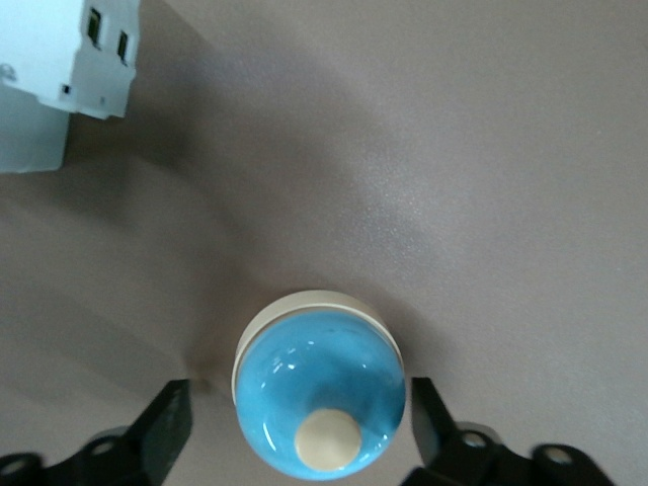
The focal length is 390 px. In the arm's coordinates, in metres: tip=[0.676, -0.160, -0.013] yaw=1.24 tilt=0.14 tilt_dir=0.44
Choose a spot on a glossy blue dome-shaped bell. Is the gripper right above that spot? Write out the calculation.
Glossy blue dome-shaped bell: pixel (318, 380)
Going straight down, the gripper lands at: (300, 387)
Gap right in the image ≈ 0.005 m
Gap up in the image ≈ 0.027 m
Image right, in the arm's axes = (cos(yaw), sin(yaw)) = (cos(1.24), sin(1.24)) = (0.325, 0.946)
Image up, in the arm's axes = (-sin(yaw), cos(yaw)) = (-0.946, 0.325)
Move = gap right * image right + gap up * image up = 0.005 * (0.325, 0.946) + 0.027 * (-0.946, 0.325) = (-0.024, 0.014) m
New position = tip + move = (0.676, -0.160) + (-0.024, 0.014) = (0.652, -0.146) m
Length of the move = sqrt((-0.024)^2 + 0.014^2) = 0.028 m
Lined up (within 0.02 m)? 0.028 >= 0.02, so no
